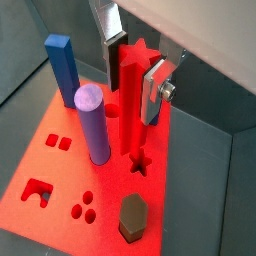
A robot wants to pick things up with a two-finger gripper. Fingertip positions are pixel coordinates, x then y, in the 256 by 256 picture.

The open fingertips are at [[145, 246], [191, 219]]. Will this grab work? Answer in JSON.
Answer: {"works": false, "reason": "finger_hits_object"}

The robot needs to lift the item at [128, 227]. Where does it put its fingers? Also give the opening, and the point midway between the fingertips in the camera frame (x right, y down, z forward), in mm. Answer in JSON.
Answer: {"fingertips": [[112, 212], [153, 226]], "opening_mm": 52, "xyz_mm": [9, 85, 193]}

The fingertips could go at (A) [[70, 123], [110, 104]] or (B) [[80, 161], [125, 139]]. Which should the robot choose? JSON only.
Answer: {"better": "A", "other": "misses"}

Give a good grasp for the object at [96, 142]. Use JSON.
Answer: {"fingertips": [[72, 126], [113, 112]]}

